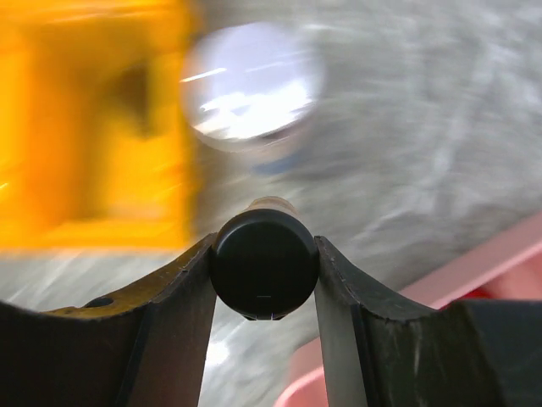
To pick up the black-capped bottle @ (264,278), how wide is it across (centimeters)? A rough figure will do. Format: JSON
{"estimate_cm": 4}
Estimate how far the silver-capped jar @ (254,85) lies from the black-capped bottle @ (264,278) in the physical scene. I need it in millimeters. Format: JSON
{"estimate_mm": 89}
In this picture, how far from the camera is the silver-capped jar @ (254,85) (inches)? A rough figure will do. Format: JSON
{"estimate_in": 6}
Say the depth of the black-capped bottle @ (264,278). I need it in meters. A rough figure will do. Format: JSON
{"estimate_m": 0.12}
